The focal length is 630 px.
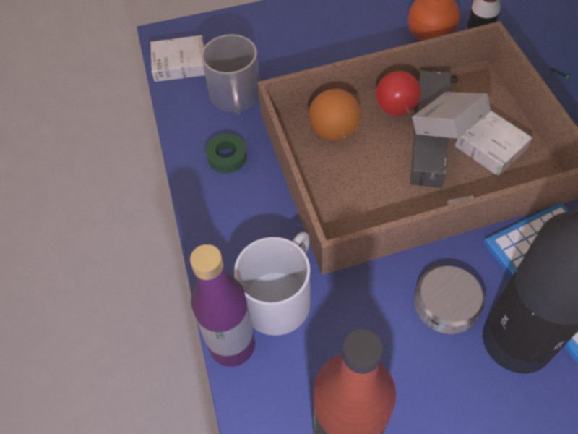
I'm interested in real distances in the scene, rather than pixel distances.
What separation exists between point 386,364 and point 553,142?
42.5 cm

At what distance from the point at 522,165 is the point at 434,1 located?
30.7 centimetres

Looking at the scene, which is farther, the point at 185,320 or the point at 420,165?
the point at 185,320

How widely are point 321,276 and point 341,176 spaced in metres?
0.168

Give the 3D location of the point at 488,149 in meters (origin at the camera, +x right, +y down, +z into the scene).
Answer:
(0.291, -0.099, 0.918)

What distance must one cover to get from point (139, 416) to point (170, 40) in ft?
2.699

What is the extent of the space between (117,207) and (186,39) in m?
0.744

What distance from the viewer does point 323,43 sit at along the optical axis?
109.0cm

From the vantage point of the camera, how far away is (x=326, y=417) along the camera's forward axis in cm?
56.5

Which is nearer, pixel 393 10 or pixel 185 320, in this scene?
pixel 393 10

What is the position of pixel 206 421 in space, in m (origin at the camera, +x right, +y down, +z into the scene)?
(-0.181, 0.451, 1.389)

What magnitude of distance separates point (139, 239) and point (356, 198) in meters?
0.883

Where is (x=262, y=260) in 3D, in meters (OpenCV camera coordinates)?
(-0.034, 0.057, 0.817)

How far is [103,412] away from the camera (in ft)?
4.615

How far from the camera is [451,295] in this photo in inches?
31.20

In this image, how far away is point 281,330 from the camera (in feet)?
2.613

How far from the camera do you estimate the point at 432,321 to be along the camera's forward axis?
30.94 inches

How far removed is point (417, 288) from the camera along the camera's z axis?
80.5 centimetres

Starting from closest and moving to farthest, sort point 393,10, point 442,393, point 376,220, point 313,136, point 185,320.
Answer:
point 442,393, point 376,220, point 313,136, point 393,10, point 185,320

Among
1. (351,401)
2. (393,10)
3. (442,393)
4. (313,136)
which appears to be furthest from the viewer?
(393,10)

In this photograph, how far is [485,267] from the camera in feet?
2.789

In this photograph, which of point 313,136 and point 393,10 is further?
point 393,10

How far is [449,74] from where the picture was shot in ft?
3.240
